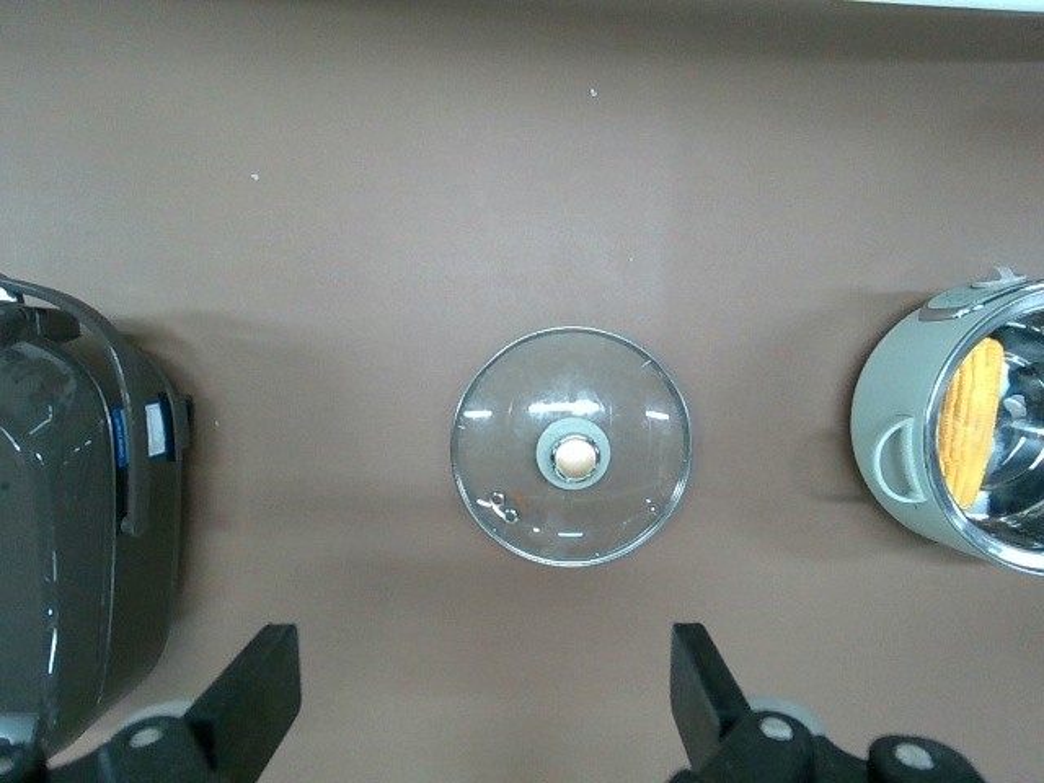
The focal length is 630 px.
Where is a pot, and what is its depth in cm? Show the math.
Pixel: (899, 410)
Opposite edges: (946, 291), (946, 545)
Apparent size = 545 - 291 = 254 px
True size ~ 22.6 cm
Distance = focal length * true size / apparent size = 630 * 22.6 / 254 = 56.1 cm
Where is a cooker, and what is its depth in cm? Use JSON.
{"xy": [72, 557], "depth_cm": 45.4}
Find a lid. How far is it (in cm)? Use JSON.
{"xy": [573, 447], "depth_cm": 60.1}
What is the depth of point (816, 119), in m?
0.62
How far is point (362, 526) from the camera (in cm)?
63.7
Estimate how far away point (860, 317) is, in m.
0.63
